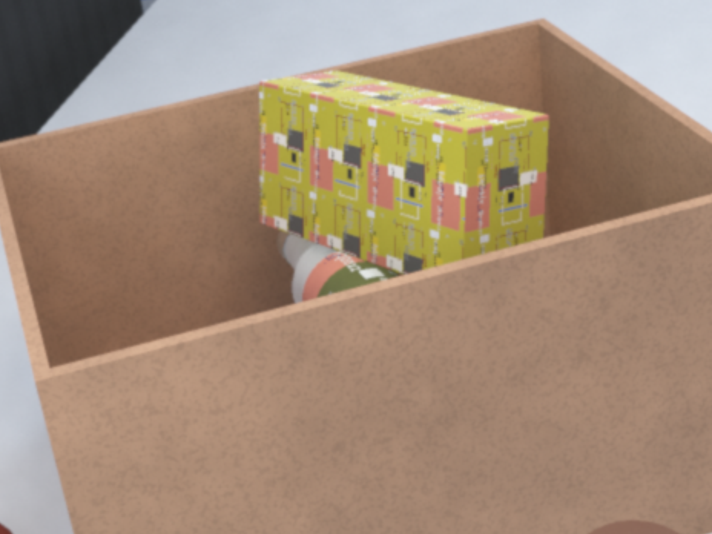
range pixel x=276, y=292 to the box at x=398, y=169 - 246mm
distance camera to the box at x=398, y=169 - 813mm
dist pixel x=442, y=307 to pixel x=416, y=433 - 74mm
deeper object, pixel x=359, y=143 vs pixel x=442, y=307 - pixel x=359, y=143
pixel x=487, y=75 camera depth - 1009mm
